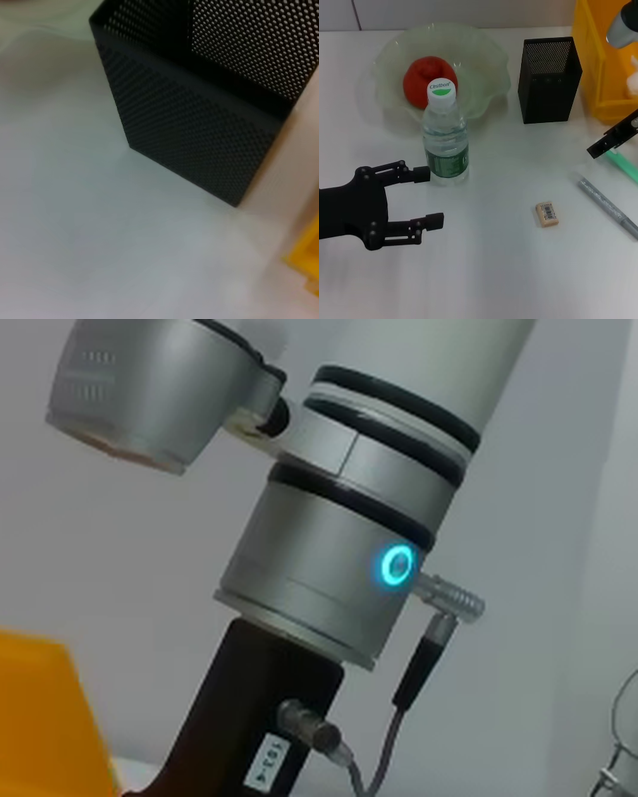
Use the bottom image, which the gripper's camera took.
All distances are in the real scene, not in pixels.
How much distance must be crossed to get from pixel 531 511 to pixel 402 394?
1.142 ft

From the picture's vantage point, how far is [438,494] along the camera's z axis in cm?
46.7

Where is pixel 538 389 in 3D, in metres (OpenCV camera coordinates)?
(0.117, -0.090, 0.790)

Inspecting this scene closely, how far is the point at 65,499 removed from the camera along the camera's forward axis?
2.761 feet

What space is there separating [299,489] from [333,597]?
0.04 m

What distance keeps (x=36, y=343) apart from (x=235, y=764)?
0.46m

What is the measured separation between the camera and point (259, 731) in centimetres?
44.7

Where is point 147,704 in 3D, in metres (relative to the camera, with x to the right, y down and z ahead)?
(-0.100, 0.086, 0.843)

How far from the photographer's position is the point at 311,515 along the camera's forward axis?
45.4cm

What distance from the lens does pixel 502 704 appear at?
808 millimetres

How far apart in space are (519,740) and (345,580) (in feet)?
1.26

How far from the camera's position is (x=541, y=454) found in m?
0.79

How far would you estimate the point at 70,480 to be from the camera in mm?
840

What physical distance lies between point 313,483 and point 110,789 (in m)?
0.17

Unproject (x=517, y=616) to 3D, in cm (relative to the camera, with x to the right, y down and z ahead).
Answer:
(10.8, 3.2, 80.3)

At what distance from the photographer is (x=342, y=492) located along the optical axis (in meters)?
0.45

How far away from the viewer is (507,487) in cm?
79.8
